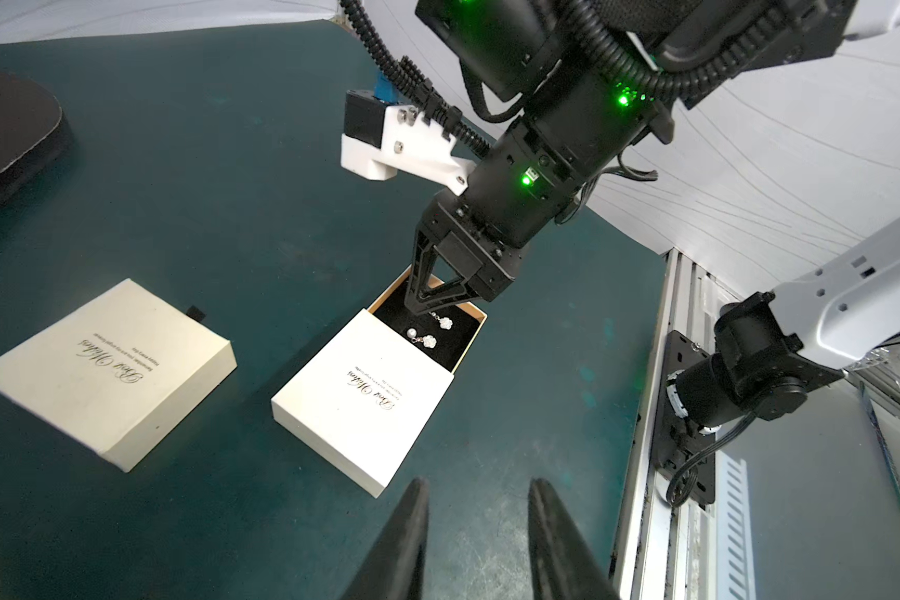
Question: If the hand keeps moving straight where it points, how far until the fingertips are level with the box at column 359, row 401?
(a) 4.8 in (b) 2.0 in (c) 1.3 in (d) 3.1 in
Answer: (a)

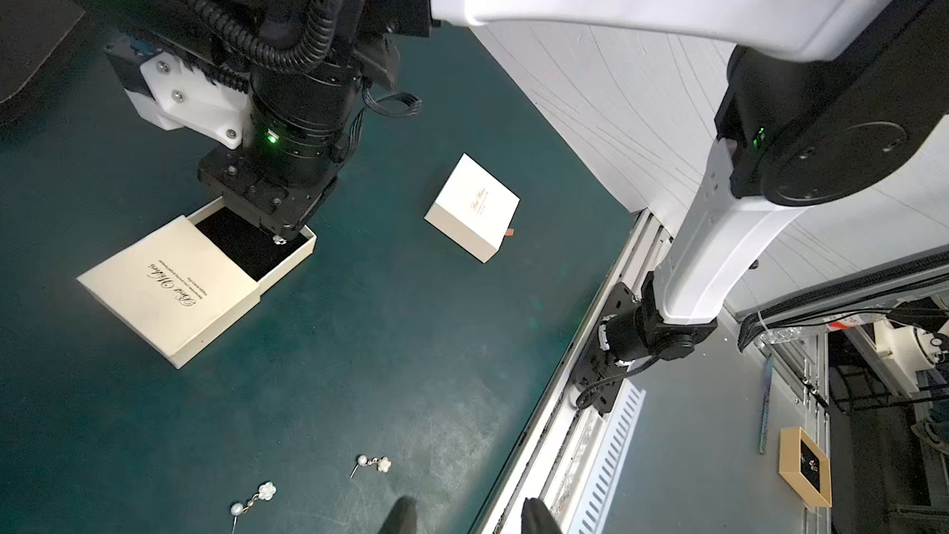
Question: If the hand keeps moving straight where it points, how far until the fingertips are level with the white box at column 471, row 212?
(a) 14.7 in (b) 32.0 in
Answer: (a)

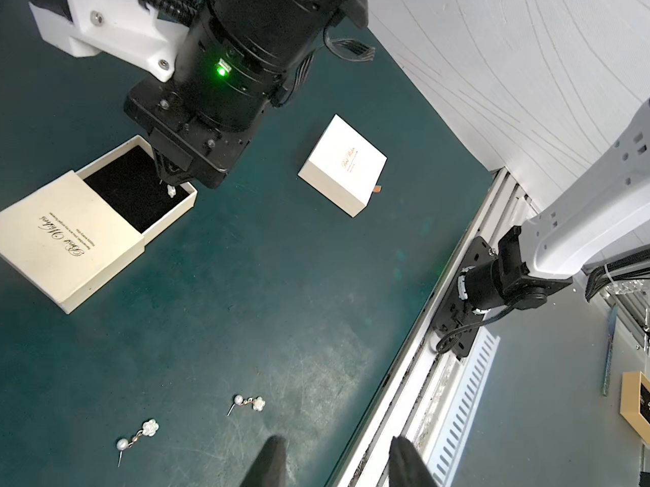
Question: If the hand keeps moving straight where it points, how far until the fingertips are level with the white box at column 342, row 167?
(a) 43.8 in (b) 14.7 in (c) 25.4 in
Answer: (b)

